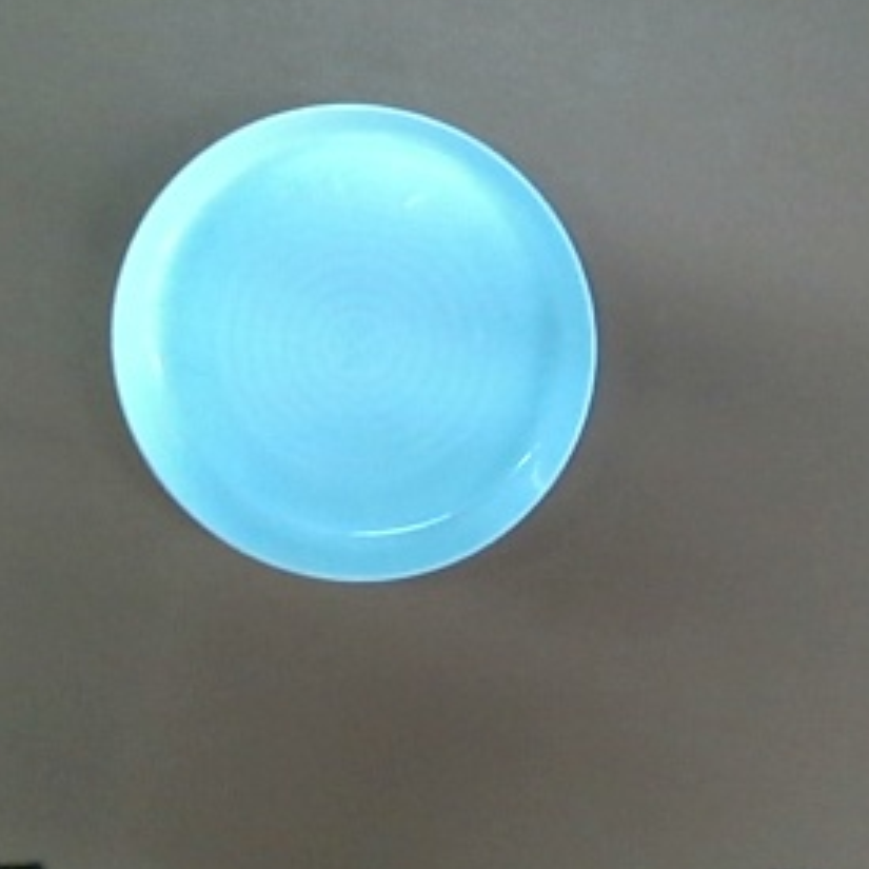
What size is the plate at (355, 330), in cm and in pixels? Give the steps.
Physical size ≈ 18.5 cm
Opposite edges: (112, 342), (595, 342)
Size in pixels = 595 - 112 = 483 px
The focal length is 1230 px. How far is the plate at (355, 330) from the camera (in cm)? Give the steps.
Distance from the camera = focal length × physical size / size in pixels = 1230 × 18.5 / 483 = 47.1 cm
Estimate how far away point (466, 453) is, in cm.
49.1
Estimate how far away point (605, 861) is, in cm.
54.3
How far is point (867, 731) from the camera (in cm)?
52.9
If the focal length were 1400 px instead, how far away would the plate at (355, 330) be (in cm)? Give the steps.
Distance from the camera = focal length × physical size / size in pixels = 1400 × 18.5 / 483 = 53.6 cm
